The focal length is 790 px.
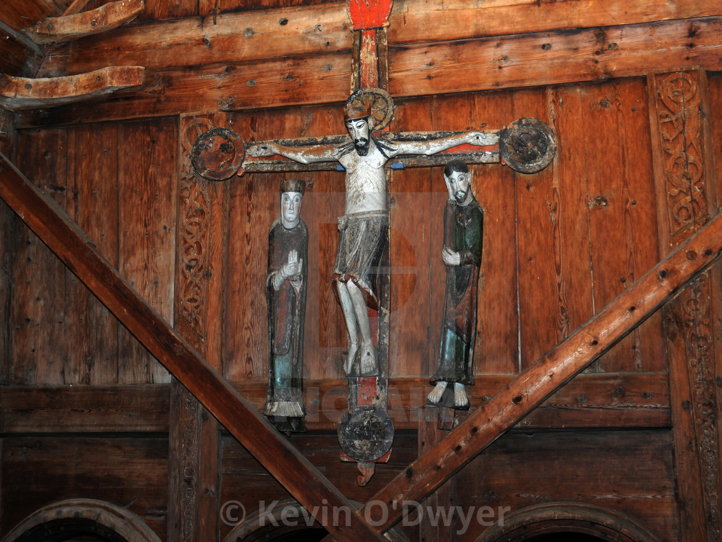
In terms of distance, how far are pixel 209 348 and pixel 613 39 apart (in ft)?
9.39

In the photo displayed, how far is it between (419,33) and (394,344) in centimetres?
182

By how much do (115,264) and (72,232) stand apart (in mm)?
326

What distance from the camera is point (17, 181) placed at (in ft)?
15.9

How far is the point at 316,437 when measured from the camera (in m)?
4.45

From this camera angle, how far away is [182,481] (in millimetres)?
4486

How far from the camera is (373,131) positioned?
439 cm

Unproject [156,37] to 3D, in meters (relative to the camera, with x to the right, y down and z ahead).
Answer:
(-1.28, -1.47, 5.01)

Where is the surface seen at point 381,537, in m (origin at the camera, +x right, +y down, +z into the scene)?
(0.10, 1.33, 3.98)

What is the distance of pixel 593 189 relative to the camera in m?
4.33

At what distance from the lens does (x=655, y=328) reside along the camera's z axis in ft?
13.6

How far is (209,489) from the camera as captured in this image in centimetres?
445

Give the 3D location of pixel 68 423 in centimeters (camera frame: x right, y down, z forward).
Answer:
(-173, 90, 472)

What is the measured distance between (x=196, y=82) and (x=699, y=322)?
3195 mm

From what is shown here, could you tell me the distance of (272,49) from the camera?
4.83 meters

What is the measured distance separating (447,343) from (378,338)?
0.37 metres

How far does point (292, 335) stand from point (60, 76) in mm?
2368

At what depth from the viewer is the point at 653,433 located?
4.09 meters

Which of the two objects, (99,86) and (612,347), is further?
(99,86)
